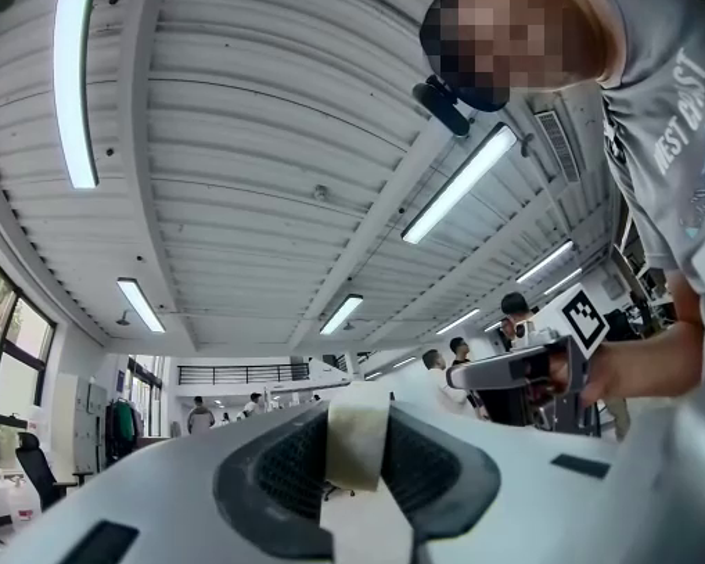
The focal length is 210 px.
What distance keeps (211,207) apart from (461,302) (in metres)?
5.002

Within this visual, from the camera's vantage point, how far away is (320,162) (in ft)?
4.976

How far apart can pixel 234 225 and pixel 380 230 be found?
1.385 meters

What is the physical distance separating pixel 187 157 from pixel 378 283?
8.851 ft

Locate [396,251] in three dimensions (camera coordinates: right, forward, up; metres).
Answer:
(0.554, 2.607, 0.386)

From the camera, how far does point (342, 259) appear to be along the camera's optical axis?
2418 mm

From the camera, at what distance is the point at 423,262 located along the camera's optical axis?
9.693 ft

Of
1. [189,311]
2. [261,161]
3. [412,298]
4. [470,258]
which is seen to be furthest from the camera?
[412,298]

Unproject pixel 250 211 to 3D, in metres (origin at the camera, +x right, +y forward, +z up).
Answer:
(-0.880, 1.679, 0.625)

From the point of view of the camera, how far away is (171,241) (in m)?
1.638

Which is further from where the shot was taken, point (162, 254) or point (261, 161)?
point (162, 254)

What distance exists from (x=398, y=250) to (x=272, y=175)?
66.14 inches

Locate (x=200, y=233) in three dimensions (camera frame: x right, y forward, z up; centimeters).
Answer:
(-140.9, 168.6, 47.7)

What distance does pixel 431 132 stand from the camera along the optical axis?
1361mm

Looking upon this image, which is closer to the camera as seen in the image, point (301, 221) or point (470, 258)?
point (301, 221)

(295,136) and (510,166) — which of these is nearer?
(295,136)

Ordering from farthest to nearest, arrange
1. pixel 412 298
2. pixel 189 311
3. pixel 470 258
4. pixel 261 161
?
pixel 412 298
pixel 470 258
pixel 189 311
pixel 261 161

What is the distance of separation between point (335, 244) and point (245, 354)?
3.162m

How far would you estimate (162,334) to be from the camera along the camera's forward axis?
9.187 feet

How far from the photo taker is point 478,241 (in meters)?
2.814

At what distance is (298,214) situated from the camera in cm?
184.2

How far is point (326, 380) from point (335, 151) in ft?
12.664

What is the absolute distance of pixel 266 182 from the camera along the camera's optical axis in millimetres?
1527
